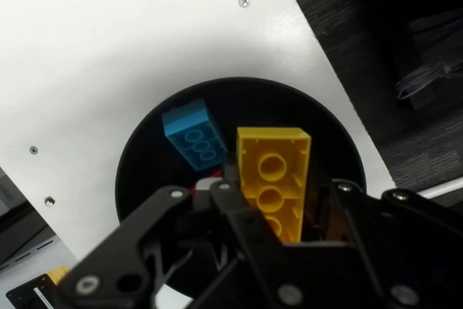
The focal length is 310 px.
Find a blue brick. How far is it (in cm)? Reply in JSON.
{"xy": [193, 135], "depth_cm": 22.5}
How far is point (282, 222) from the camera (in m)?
0.16
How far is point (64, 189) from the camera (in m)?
0.30
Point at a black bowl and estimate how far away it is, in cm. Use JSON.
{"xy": [276, 101], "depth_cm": 21.4}
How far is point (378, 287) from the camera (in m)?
0.07
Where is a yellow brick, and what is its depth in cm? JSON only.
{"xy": [271, 182], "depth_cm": 15.7}
